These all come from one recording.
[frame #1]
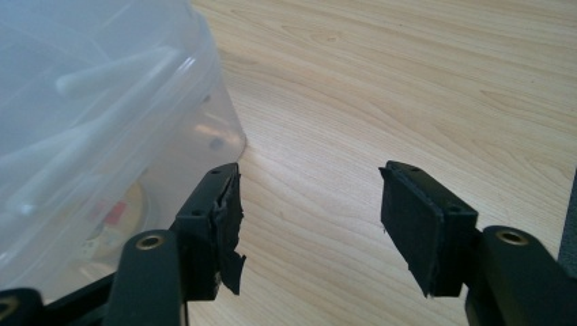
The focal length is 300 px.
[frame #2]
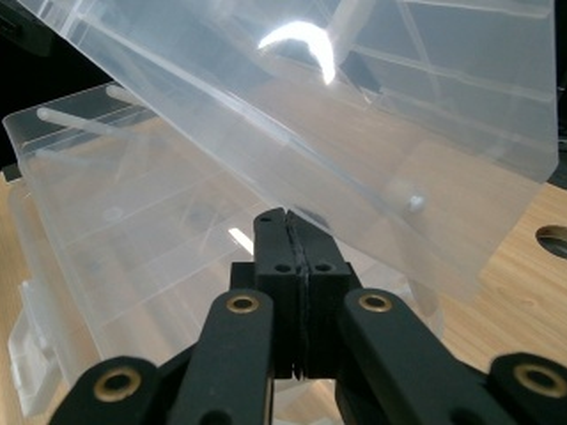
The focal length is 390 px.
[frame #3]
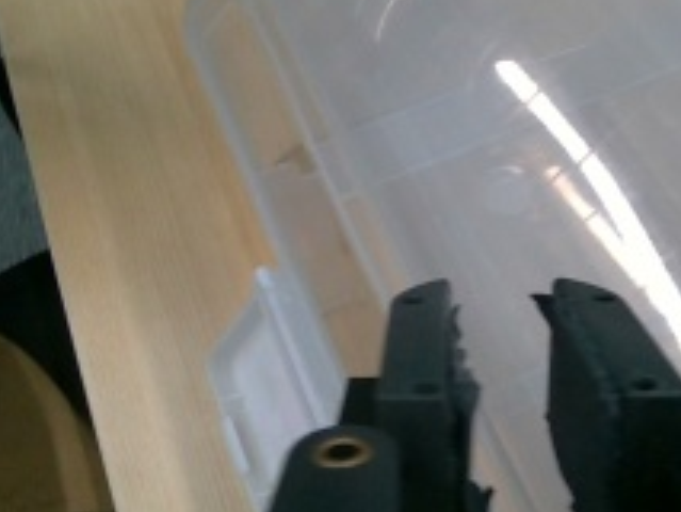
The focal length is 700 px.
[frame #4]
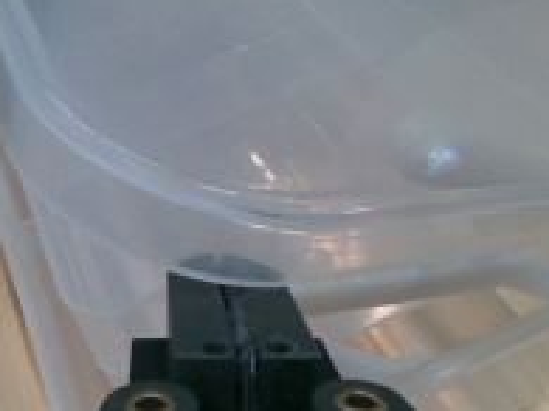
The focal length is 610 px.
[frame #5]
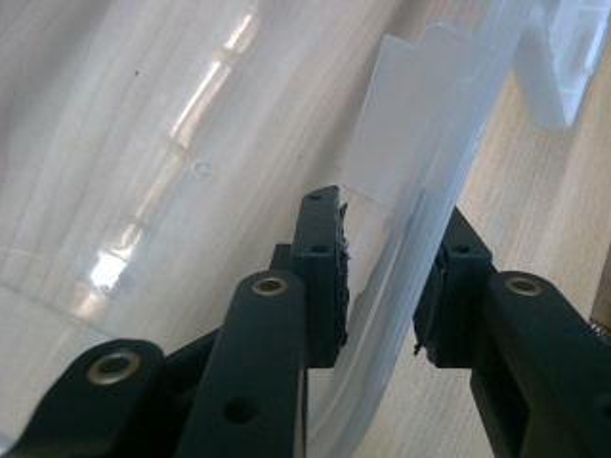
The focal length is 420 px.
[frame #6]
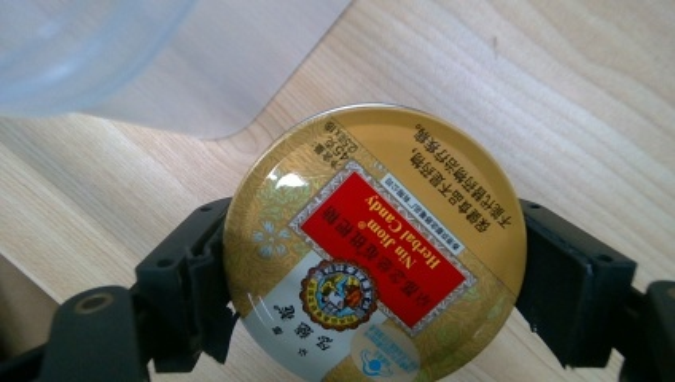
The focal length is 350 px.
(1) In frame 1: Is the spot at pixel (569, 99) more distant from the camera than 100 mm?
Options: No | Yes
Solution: Yes
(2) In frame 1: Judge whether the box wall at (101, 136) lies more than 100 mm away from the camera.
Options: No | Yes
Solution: Yes
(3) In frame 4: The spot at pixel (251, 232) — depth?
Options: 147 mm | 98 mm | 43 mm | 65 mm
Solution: 98 mm
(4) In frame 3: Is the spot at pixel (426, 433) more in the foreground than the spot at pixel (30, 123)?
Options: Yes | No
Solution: Yes
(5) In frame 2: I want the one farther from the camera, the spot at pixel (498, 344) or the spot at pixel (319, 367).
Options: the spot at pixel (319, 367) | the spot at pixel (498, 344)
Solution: the spot at pixel (498, 344)
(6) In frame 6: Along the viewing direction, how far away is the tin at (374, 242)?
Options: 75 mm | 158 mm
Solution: 75 mm
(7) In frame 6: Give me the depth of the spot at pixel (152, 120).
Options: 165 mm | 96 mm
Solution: 96 mm
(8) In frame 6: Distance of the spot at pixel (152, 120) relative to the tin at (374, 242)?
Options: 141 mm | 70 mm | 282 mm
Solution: 70 mm
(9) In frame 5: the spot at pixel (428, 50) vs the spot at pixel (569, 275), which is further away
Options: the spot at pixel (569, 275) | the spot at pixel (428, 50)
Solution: the spot at pixel (569, 275)
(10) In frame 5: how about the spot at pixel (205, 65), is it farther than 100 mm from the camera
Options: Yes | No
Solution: Yes
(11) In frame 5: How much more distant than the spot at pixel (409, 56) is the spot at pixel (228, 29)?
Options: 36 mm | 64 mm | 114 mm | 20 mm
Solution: 114 mm
